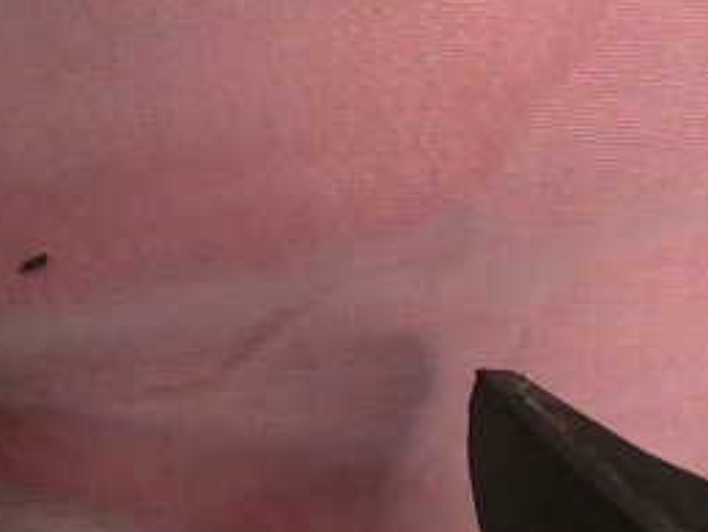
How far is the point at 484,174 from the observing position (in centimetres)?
16.4

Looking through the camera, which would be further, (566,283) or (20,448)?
(566,283)

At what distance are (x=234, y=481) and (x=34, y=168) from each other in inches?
2.35

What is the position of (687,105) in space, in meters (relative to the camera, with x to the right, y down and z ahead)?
(0.050, -0.024, 0.172)

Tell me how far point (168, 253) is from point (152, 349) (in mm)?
15

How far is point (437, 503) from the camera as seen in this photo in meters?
0.184

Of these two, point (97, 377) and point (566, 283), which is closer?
point (97, 377)

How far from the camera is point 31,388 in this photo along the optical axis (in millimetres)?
152

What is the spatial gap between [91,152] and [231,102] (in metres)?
0.020

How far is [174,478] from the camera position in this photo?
0.541 feet

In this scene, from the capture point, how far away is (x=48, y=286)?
147 millimetres

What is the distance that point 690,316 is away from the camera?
18.7 cm

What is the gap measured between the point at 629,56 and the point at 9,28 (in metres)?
0.090

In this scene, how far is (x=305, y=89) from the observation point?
150mm

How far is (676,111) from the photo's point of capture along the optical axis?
172 millimetres

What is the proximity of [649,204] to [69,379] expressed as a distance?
0.307 feet

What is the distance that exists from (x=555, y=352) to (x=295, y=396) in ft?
0.145

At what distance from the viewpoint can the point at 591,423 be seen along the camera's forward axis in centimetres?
12.4

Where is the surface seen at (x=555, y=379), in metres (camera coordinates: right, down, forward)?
(0.032, 0.019, 0.183)

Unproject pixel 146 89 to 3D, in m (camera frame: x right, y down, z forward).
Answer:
(-0.028, -0.024, 0.142)

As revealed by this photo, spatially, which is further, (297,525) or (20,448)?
(297,525)
